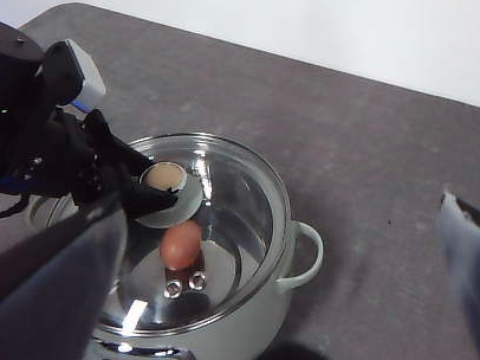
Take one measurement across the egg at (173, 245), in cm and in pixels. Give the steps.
True span ≈ 4.1 cm
Edge pixels: (160, 245), (199, 245)
Span in pixels = 199 - 160 = 39 px
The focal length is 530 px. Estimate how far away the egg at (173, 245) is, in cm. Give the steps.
Depth = focal length * true span / span in pixels = 530 * 4.1 / 39 = 55.7 cm
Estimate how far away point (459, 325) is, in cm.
59.2
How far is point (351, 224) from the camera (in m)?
0.70
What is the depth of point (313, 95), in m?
0.90
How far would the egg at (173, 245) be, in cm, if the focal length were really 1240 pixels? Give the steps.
Depth = focal length * true span / span in pixels = 1240 * 4.1 / 39 = 130.4 cm
